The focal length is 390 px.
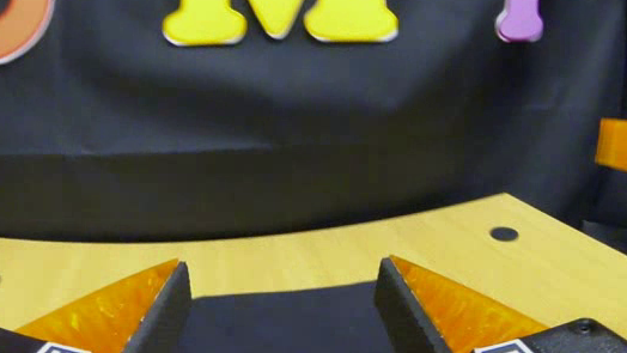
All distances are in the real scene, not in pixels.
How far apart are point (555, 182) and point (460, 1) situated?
0.49m

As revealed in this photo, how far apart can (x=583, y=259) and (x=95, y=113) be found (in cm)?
73.8

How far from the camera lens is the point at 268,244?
1.872 ft

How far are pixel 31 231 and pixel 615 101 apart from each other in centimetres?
119.0

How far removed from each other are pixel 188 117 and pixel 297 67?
0.551 feet

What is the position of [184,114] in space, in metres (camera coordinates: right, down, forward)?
(-0.173, -0.091, 0.486)

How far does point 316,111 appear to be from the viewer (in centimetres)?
52.9

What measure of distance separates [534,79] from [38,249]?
3.064 ft

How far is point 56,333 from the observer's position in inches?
3.27

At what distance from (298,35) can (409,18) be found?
0.572ft

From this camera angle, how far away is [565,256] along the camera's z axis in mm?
470

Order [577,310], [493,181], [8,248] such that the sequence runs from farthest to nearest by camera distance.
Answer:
[493,181]
[8,248]
[577,310]

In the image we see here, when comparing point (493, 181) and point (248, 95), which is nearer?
point (248, 95)

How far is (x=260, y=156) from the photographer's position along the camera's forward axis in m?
0.54

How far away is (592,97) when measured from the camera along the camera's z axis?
0.65 m

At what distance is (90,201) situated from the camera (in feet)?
1.67

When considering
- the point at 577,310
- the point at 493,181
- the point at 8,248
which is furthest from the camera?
the point at 493,181

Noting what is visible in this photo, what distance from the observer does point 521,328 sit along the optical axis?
0.09 metres

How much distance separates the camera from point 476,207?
0.65 meters

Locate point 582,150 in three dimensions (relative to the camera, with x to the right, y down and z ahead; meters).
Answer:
(0.590, -0.035, 0.692)

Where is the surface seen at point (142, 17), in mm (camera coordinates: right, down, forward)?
(-225, -231, 425)

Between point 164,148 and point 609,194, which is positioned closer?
point 164,148
